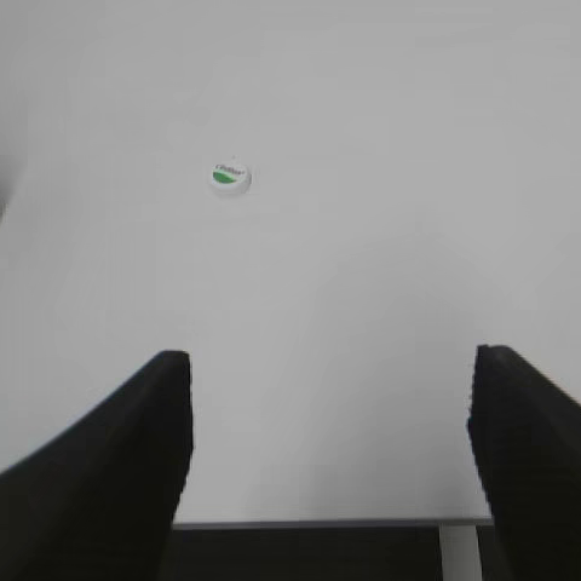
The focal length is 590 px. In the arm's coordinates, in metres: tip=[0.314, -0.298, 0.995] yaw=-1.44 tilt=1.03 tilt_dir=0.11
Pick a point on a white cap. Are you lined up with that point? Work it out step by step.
White cap: pixel (231, 178)
Going straight down, the gripper lands at: (312, 565)
Offset right in the image ≈ -0.065 m
Offset up in the image ≈ 0.268 m
Image right, in the arm's axes = (cos(yaw), sin(yaw)) = (cos(-1.44), sin(-1.44)) = (0.130, -0.991)
Image up, in the arm's axes = (-sin(yaw), cos(yaw)) = (0.991, 0.130)
Move = offset right × image right + offset up × image up = -0.065 × (0.130, -0.991) + 0.268 × (0.991, 0.130) = (0.257, 0.099) m
Target = tip + move = (0.314, -0.298) + (0.257, 0.099) = (0.571, -0.199) m
Length of the move = √(0.257² + 0.099²) = 0.275 m
Lined up (within 0.02 m)? 0.275 ≥ 0.02, so no
